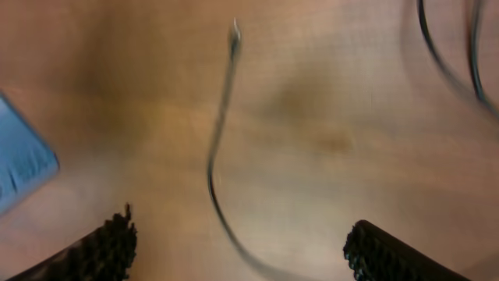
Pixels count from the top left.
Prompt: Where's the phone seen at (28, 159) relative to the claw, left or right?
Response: left

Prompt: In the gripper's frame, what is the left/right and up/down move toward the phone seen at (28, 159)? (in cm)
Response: 16.5 cm left; 2.1 cm down

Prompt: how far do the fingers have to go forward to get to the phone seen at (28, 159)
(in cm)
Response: 9.2 cm

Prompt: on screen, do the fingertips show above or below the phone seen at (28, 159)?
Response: below

